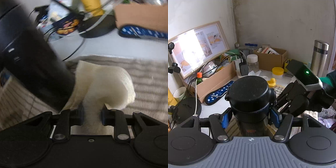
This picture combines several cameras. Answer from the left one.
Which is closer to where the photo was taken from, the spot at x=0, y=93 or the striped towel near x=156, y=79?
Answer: The striped towel near x=156, y=79
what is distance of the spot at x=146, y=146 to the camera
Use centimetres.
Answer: 4.2 centimetres
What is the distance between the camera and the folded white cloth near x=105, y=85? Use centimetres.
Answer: 13.3 centimetres
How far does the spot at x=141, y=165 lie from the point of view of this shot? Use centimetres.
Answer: 3.2 centimetres
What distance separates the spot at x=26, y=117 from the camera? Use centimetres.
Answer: 24.0 centimetres
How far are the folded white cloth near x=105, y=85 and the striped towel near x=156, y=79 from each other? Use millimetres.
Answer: 120 millimetres
